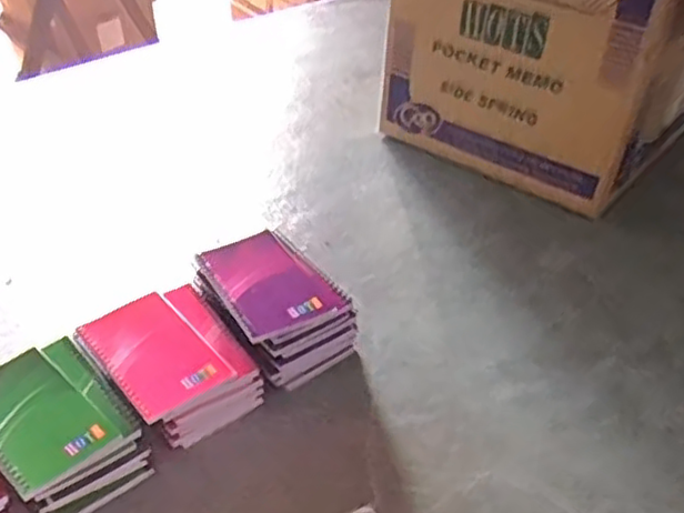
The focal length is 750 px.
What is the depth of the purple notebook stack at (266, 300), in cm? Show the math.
Edge pixels: (233, 241), (331, 368)
Actual span ≈ 14.4 cm
Span in pixels = √((331 − 233)² + (368 − 241)²) = 160 px
Distance = focal length × actual span ÷ span in pixels = 750 × 14.4 ÷ 160 = 67.5 cm
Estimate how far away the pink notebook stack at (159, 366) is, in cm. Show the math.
Edge pixels: (126, 304), (228, 424)
Actual span ≈ 13.4 cm
Span in pixels = √((228 − 126)² + (424 − 304)²) = 157 px
Distance = focal length × actual span ÷ span in pixels = 750 × 13.4 ÷ 157 = 64.0 cm
